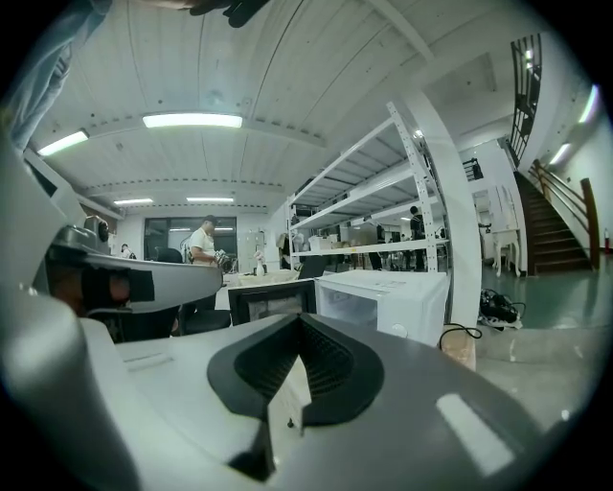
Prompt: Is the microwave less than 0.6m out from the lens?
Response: yes

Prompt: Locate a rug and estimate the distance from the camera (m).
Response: I can't find the rug in this picture.

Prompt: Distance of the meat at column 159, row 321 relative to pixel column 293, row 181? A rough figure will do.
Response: I'd need a view that shows the meat, and this one doesn't.

